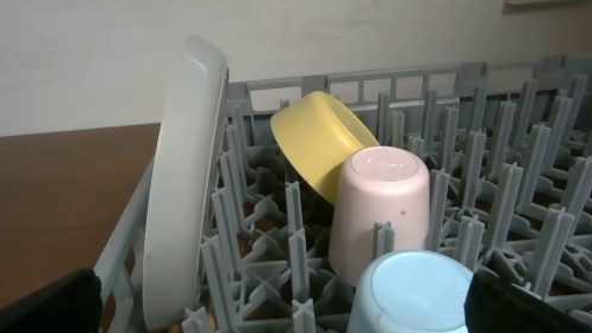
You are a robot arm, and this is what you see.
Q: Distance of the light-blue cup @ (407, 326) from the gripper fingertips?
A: 8.8 cm.
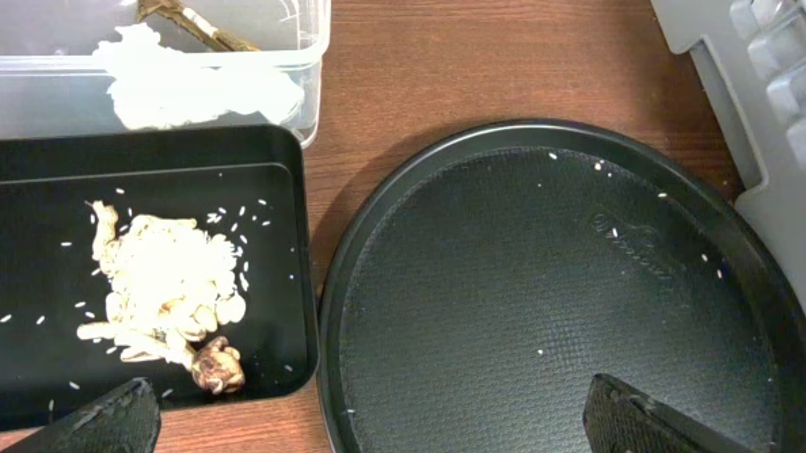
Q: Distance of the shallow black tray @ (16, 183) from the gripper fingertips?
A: 35.7 cm.
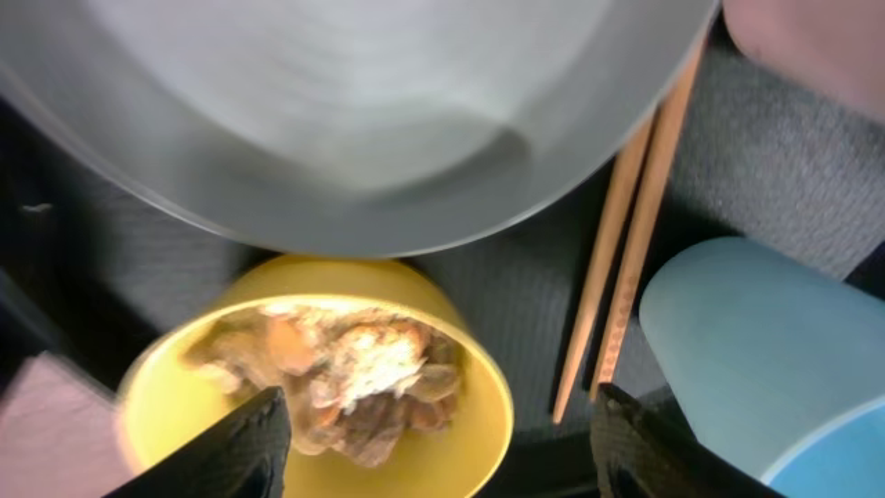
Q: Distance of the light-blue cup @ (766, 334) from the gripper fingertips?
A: 10.9 cm.
